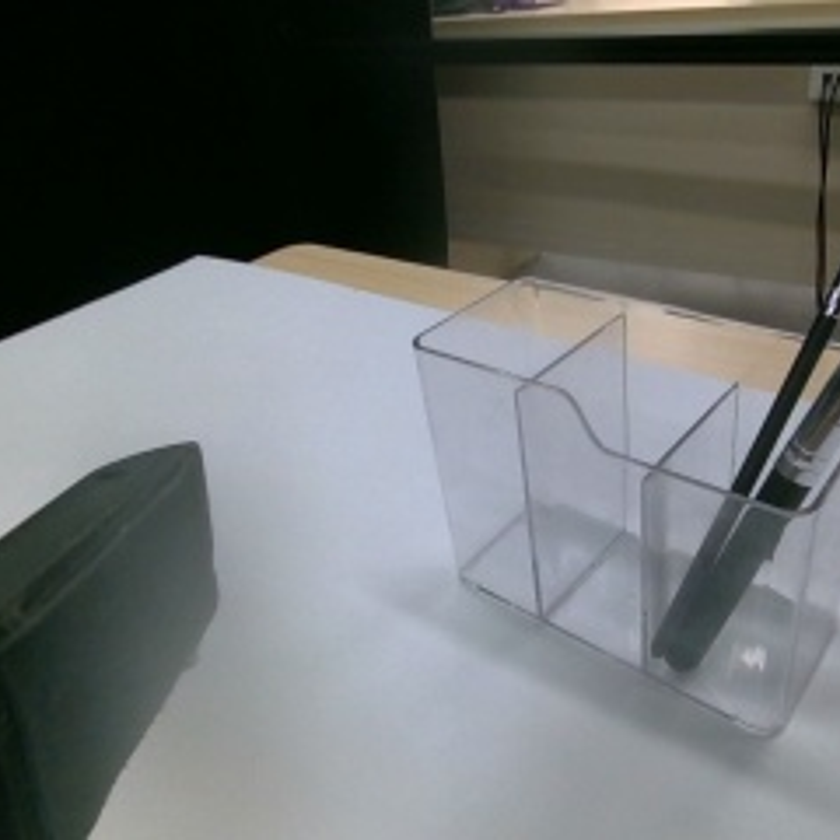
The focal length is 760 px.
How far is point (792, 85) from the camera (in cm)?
129.5
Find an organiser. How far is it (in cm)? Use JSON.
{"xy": [593, 439], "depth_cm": 20.5}
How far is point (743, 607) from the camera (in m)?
0.200
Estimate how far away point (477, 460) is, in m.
0.243
